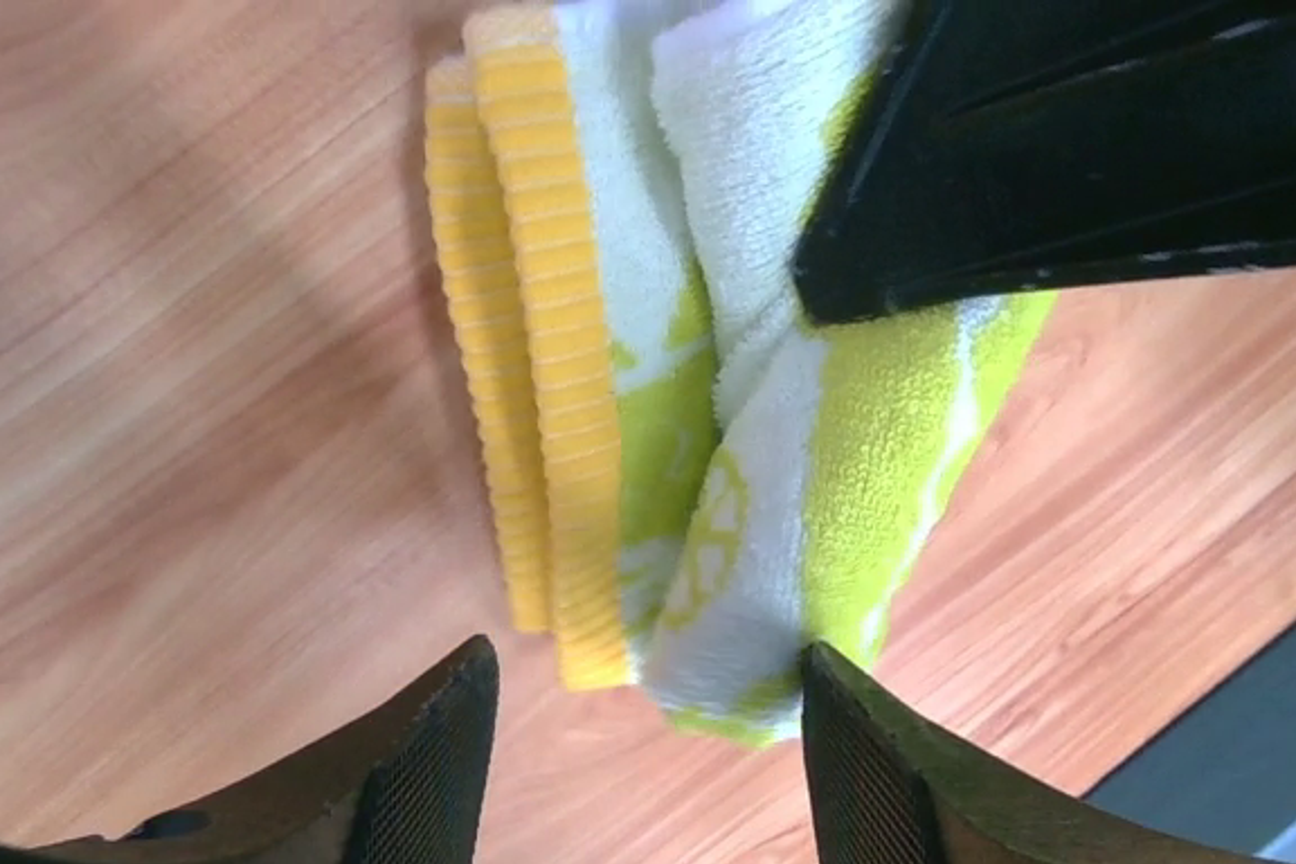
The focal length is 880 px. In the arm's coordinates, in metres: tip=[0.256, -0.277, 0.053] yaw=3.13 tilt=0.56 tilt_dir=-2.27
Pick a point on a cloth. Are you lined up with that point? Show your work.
Cloth: pixel (671, 129)
Going straight down, the gripper lands at: (599, 599)
Offset right in the picture ≈ 0.009 m
Offset up in the picture ≈ 0.082 m
Picture right, in the arm's axes = (cos(yaw), sin(yaw)) = (cos(3.13), sin(3.13)) = (-1.000, 0.012)
Picture up, in the arm's axes = (-sin(yaw), cos(yaw)) = (-0.012, -1.000)
Move = offset right * picture right + offset up * picture up = 0.009 * (-1.000, 0.012) + 0.082 * (-0.012, -1.000) = (-0.010, -0.082) m
New position = tip + move = (0.256, -0.277) + (-0.010, -0.082) = (0.246, -0.359) m
Length of the move = sqrt((-0.010)^2 + (-0.082)^2) = 0.083 m
Lined up (within 0.02 m)? 0.083 >= 0.02, so no
